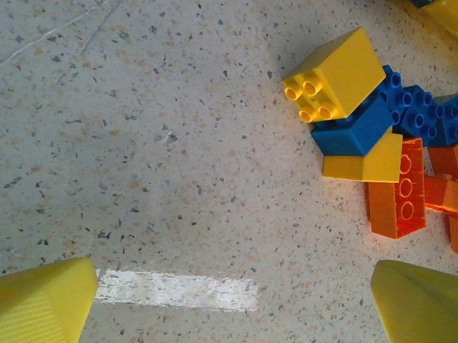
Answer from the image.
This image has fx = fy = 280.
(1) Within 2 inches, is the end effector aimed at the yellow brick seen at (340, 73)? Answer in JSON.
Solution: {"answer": false}
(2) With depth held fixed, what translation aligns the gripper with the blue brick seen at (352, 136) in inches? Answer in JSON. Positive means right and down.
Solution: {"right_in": 2.5, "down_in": -0.9}
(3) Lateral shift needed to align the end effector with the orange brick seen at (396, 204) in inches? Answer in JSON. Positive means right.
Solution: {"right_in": 4.3}
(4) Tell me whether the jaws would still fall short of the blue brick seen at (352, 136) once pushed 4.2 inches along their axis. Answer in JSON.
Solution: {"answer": false}
